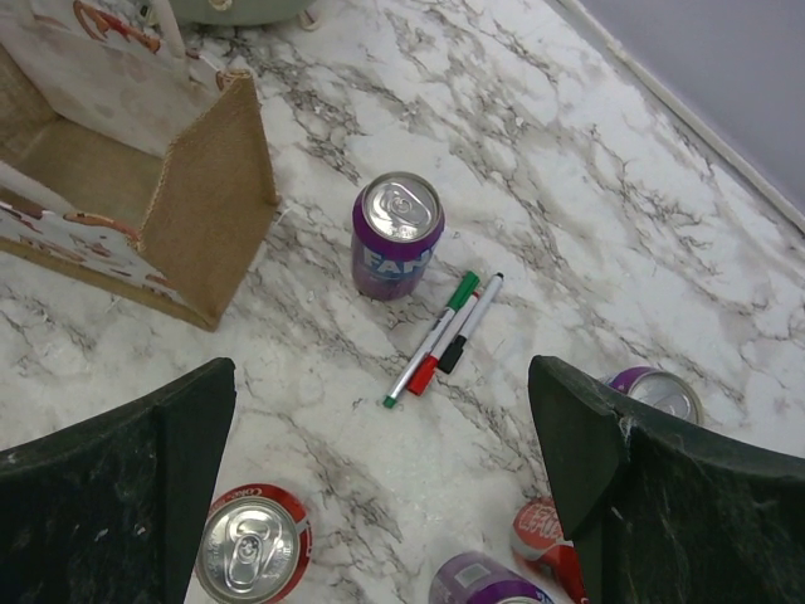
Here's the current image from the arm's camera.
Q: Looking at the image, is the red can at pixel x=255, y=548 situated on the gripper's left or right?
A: left
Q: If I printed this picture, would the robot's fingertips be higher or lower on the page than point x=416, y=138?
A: lower
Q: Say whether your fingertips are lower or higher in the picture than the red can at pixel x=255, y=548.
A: higher
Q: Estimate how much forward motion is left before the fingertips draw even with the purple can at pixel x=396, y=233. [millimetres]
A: 166 millimetres
